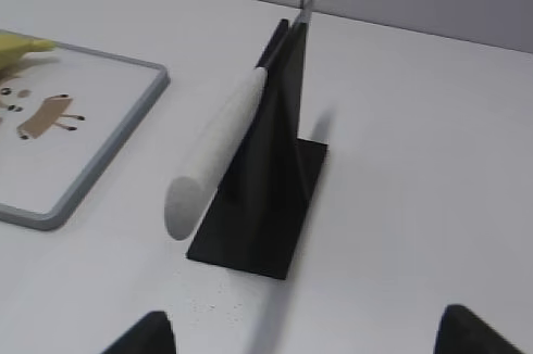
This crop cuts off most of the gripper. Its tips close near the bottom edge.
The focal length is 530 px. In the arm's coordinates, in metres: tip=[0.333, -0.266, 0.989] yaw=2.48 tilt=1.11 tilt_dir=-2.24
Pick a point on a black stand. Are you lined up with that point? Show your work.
Black stand: at (250, 228)
Spot straight below the gripper: below the image
Gap right in the image: about -0.033 m
Gap up in the image: about 0.191 m
Image right, in the arm's axes = (cos(yaw), sin(yaw)) = (cos(2.48), sin(2.48)) = (-0.789, 0.614)
Image up, in the arm's axes = (-sin(yaw), cos(yaw)) = (-0.614, -0.789)
Move = gap right * image right + gap up * image up = -0.033 * (-0.789, 0.614) + 0.191 * (-0.614, -0.789) = (-0.091, -0.171) m
Goal = tip + move = (0.333, -0.266) + (-0.091, -0.171) = (0.242, -0.437) m
Length of the move = sqrt((-0.091)^2 + (-0.171)^2) = 0.194 m
Lined up (within 0.02 m)? 0.194 >= 0.02, so no
